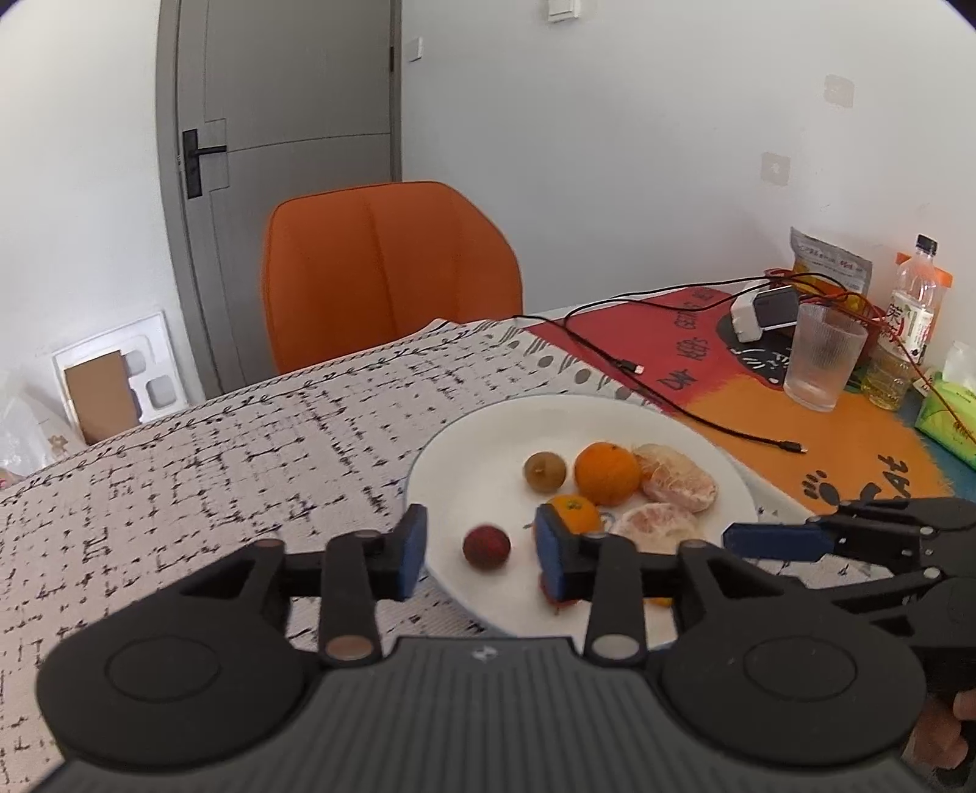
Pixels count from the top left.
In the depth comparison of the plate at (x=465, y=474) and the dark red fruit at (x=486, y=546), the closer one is the dark red fruit.
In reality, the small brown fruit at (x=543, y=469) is 27 mm wide.
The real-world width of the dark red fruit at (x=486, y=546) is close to 24 mm.
